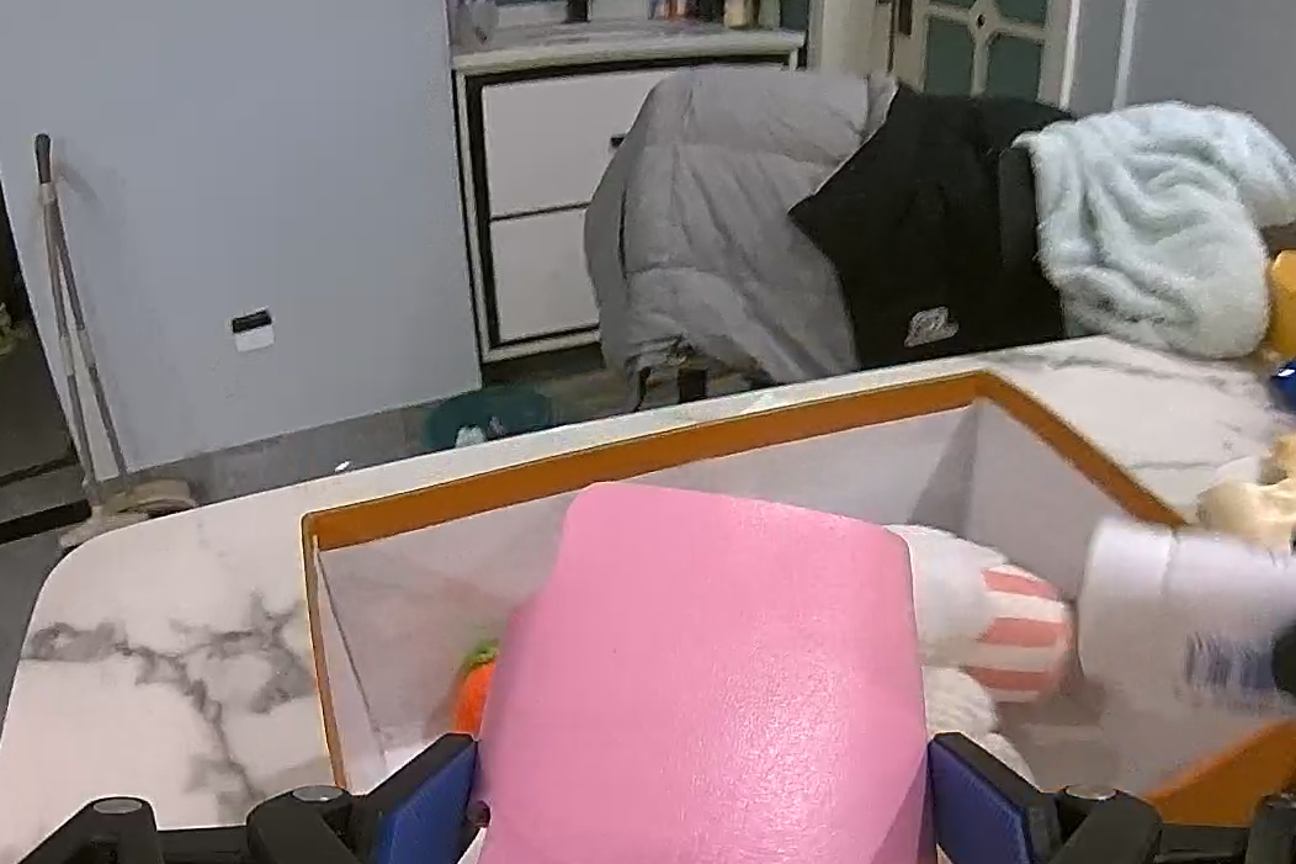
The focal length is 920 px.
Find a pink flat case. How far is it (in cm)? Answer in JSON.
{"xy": [711, 729], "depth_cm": 13.5}
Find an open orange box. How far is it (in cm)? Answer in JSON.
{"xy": [662, 451], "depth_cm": 34.8}
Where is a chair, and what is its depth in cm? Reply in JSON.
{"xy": [834, 248], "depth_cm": 90.9}
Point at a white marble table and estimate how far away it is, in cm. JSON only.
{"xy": [157, 642], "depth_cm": 40.6}
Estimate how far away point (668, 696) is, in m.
0.139
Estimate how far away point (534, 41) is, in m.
1.764
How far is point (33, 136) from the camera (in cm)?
123.1
